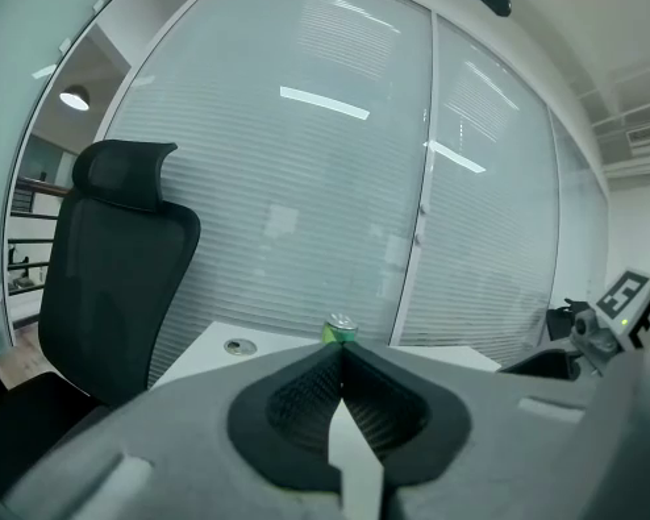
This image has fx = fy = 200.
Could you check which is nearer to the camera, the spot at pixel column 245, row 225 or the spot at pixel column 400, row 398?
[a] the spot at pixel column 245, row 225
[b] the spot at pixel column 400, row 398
[b]
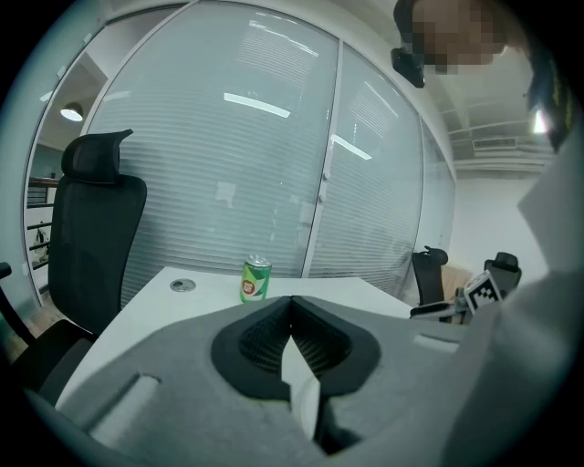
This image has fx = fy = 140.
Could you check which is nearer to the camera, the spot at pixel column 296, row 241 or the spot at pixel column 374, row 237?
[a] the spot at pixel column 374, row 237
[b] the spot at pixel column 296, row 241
[b]
